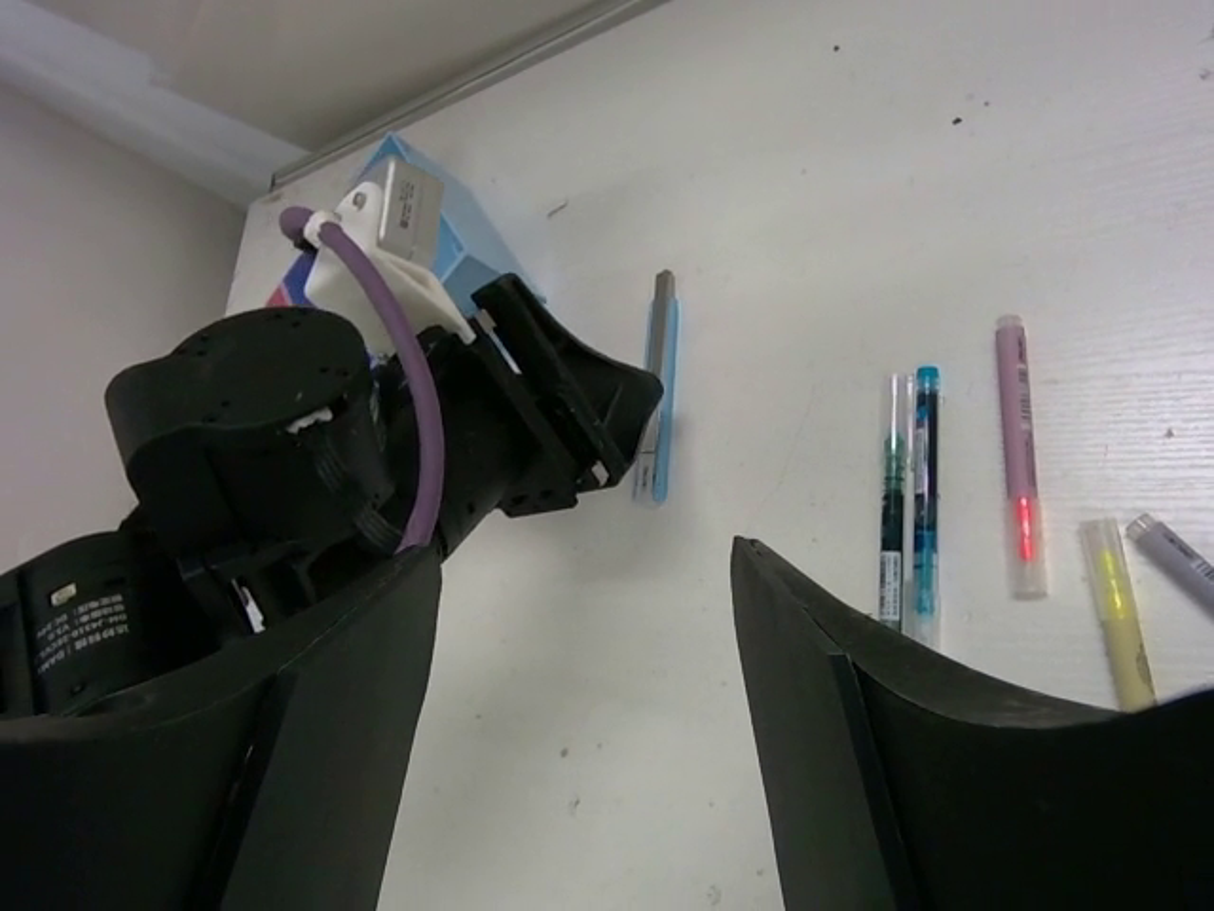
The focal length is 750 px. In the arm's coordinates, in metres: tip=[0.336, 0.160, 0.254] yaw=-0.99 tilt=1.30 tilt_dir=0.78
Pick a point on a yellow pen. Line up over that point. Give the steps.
Yellow pen: at (1103, 536)
Where the gripper would land: (914, 656)
Gap right in the picture ≈ 0.080 m
Gap up in the picture ≈ 0.037 m
Picture right, in the arm's axes = (cos(yaw), sin(yaw)) = (cos(-0.99), sin(-0.99)) = (0.549, -0.836)
Picture up, in the arm's axes = (-sin(yaw), cos(yaw)) = (0.836, 0.549)
Move = gap right × picture right + gap up × picture up = 0.080 × (0.549, -0.836) + 0.037 × (0.836, 0.549) = (0.075, -0.047) m
New position = tip + move = (0.336, 0.160) + (0.075, -0.047) = (0.411, 0.113) m
Distance to move = √(0.075² + (-0.047)²) = 0.089 m
Lined up before the move (within 0.02 m)? 0.089 ≥ 0.02, so no
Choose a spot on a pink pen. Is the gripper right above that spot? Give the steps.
Pink pen: at (1010, 336)
Where the gripper would land: (914, 656)
Gap right in the picture ≈ 0.064 m
Gap up in the picture ≈ 0.127 m
Picture right, in the arm's axes = (cos(yaw), sin(yaw)) = (cos(-0.99), sin(-0.99)) = (0.549, -0.836)
Picture up, in the arm's axes = (-sin(yaw), cos(yaw)) = (0.836, 0.549)
Move = gap right × picture right + gap up × picture up = 0.064 × (0.549, -0.836) + 0.127 × (0.836, 0.549) = (0.141, 0.016) m
New position = tip + move = (0.336, 0.160) + (0.141, 0.016) = (0.477, 0.176) m
Distance to move = √(0.141² + 0.016²) = 0.142 m
Lined up (within 0.02 m)? 0.142 ≥ 0.02, so no
